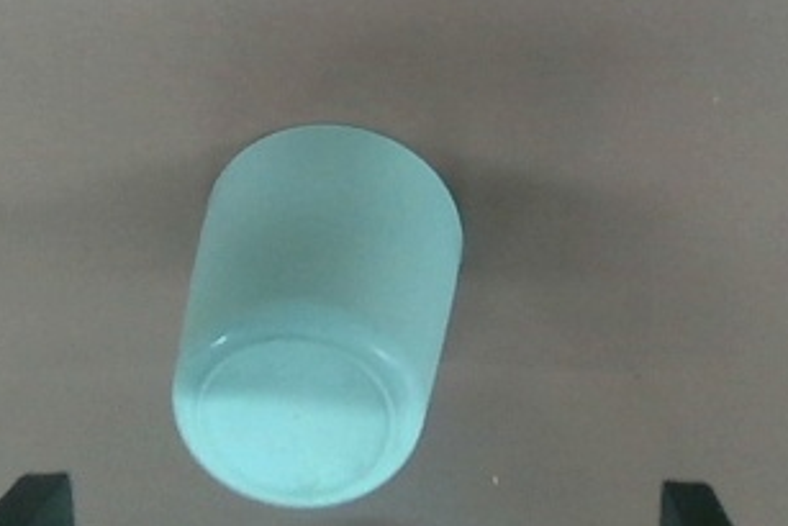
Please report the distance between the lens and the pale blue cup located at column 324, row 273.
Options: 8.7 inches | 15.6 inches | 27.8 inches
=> 8.7 inches
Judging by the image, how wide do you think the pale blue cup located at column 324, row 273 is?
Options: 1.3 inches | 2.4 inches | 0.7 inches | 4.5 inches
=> 2.4 inches
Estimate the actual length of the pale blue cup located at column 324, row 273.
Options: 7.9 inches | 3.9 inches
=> 3.9 inches
